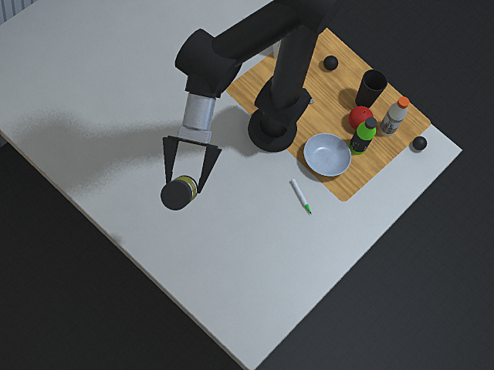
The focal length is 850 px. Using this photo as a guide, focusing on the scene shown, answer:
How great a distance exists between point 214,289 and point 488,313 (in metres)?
1.192

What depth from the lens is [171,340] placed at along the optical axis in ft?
8.714

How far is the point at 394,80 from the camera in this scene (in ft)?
10.612

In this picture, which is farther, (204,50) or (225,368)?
(225,368)

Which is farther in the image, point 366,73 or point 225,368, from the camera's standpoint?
point 225,368

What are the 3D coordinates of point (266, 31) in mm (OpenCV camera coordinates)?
(40, -313, 1738)

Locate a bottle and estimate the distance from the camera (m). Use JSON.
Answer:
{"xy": [363, 136], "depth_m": 2.257}

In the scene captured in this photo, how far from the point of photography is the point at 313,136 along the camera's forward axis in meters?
2.307

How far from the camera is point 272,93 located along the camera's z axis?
211.3cm

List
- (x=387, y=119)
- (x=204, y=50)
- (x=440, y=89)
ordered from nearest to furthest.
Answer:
(x=204, y=50), (x=387, y=119), (x=440, y=89)

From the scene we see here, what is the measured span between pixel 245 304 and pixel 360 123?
576mm

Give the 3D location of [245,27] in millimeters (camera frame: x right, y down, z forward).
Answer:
(-4, -325, 1750)

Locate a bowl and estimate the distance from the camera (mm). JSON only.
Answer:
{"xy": [327, 154], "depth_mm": 2322}

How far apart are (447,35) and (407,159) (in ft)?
3.910

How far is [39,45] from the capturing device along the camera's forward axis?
7.661ft

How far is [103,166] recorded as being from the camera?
220.4 cm

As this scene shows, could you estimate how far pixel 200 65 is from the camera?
1.775 meters

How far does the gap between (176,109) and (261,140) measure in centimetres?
24.9

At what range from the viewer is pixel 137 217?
7.073 ft
